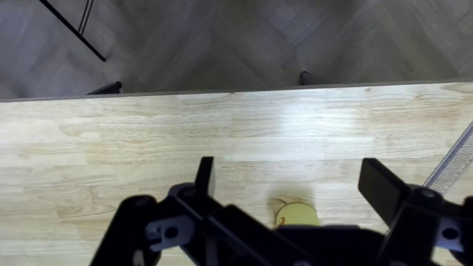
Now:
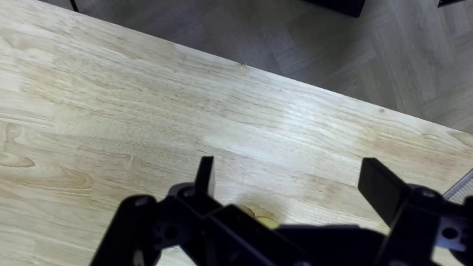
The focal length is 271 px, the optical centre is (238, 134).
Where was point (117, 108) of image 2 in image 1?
[154, 154]
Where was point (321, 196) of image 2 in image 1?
[337, 174]
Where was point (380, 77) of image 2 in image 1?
[398, 12]
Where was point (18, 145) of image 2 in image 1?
[101, 198]
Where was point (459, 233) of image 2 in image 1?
on the gripper
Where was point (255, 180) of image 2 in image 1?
[277, 176]
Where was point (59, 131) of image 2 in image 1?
[122, 182]
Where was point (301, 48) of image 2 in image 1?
[305, 14]
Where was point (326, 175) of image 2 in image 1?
[336, 156]
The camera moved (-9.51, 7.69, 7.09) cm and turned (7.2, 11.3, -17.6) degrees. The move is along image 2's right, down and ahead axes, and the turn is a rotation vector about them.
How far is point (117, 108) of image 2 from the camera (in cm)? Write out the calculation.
Match in image 1: (154, 154)
Lens distortion: small
With the camera's turn undone = (154, 154) rotated by (-7.2, -11.3, 17.6) degrees = (82, 154)
Disparity in y = 154 − 108 = 46 px
Pixels from centre = 154 − 134 = 20 px
Depth = (focal length × move down − pixels from centre × move ahead) / disparity = (271 × 7.69 − 20 × 7.09) / 46 = (2083.99 − 141.8) / 46 = 1942.19 / 46 = 42.2 cm
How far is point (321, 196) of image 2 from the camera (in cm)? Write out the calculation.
Match in image 1: (337, 174)
Lens distortion: small
With the camera's turn undone = (337, 174) rotated by (-7.2, -11.3, 17.6) degrees = (261, 227)
Disparity in x = 261 − 321 = -60 px
Pixels from centre = 261 − 238 = 23 px
Depth = (focal length × move right − pixels from centre × move ahead) / disparity = (271 × (-9.51) − 23 × 7.09) / (-60) = (-2577.21 − 163.07) / (-60) = -2740.28 / (-60) = 45.7 cm
